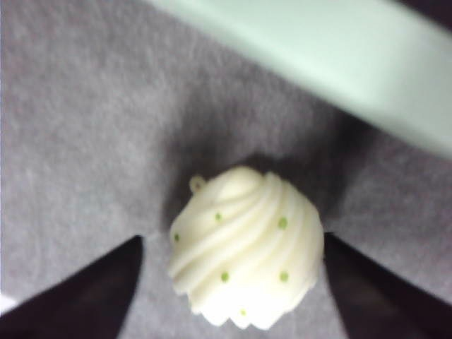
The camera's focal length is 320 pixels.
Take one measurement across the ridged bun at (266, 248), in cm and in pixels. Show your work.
True size: about 5.3 cm
Opposite edges: (172, 242), (323, 252)
Size in the image = sqrt((323 - 172)^2 + (252 - 242)^2) = 151 px
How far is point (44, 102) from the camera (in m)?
0.122
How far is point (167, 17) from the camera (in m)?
0.111
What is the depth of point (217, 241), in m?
0.102
